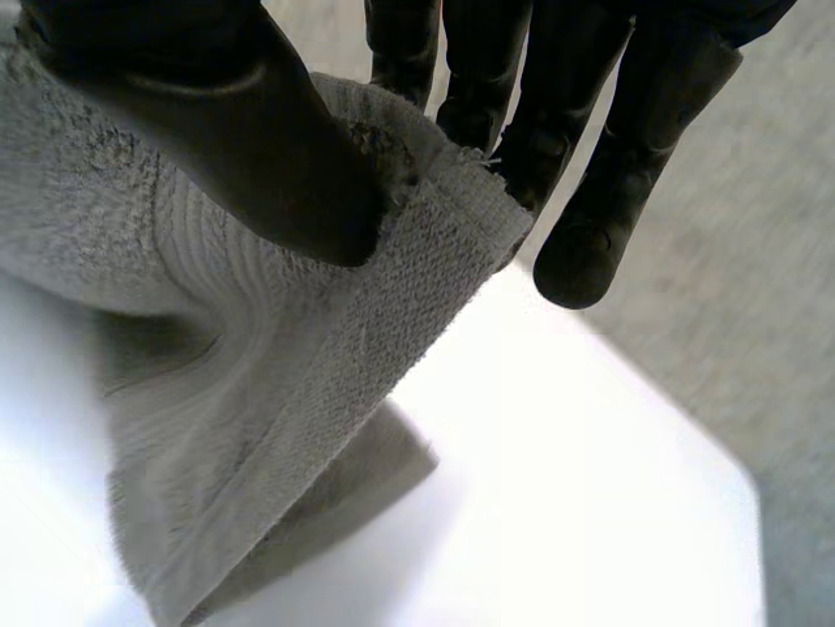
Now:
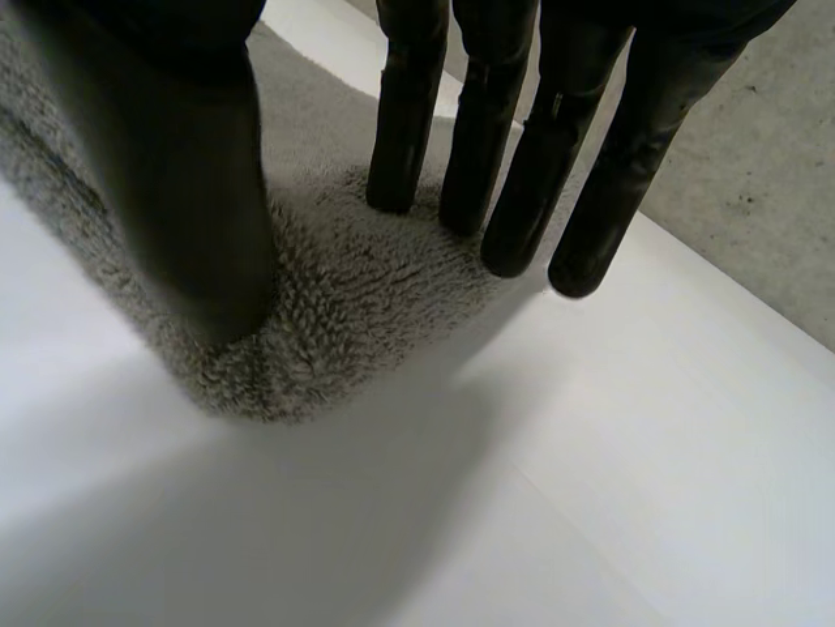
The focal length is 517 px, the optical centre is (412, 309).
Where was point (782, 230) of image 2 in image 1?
[552, 225]
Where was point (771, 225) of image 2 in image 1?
[545, 220]
